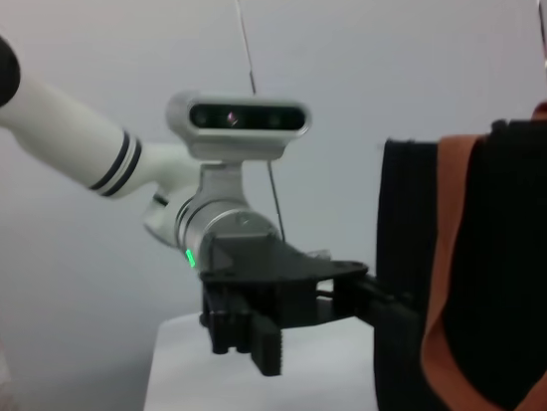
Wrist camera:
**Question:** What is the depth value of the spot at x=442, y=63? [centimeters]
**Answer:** 83.0 centimeters

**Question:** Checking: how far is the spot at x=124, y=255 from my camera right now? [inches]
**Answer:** 31.7 inches

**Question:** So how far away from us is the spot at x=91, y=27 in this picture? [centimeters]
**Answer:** 76.9 centimeters

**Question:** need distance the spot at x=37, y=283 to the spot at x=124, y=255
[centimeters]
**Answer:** 11.8 centimeters

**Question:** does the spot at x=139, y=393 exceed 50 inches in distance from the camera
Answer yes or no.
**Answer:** No

